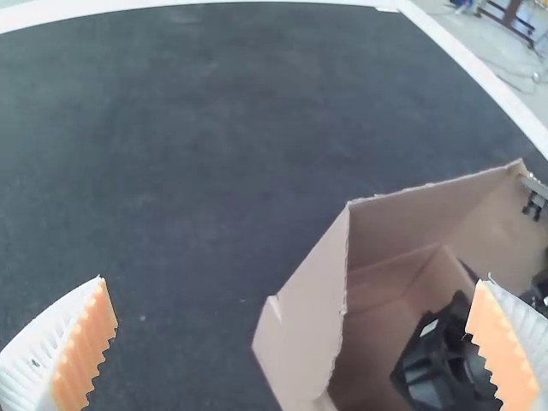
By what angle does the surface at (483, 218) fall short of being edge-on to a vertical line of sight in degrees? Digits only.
3
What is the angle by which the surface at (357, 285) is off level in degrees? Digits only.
88
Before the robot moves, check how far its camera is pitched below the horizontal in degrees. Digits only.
46
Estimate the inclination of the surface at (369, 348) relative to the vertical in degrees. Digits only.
89
